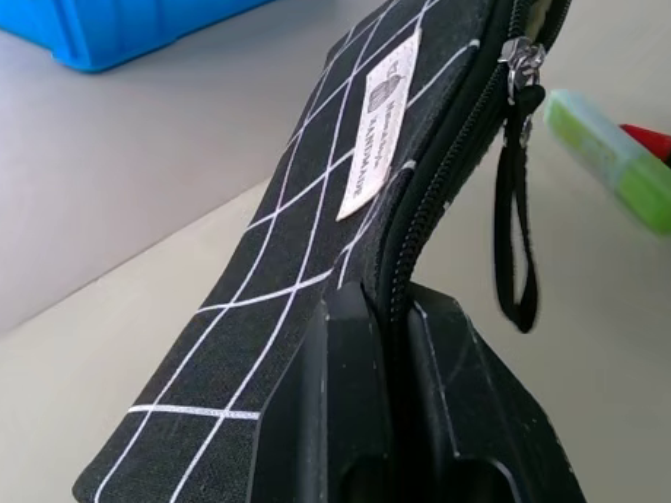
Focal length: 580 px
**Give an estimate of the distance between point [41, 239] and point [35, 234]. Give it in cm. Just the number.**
0.6

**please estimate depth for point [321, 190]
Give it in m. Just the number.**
0.173

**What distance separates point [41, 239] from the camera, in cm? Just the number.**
24.6

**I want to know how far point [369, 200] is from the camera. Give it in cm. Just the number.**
13.4

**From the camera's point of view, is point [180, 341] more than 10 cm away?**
yes

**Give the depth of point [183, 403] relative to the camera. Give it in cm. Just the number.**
14.7

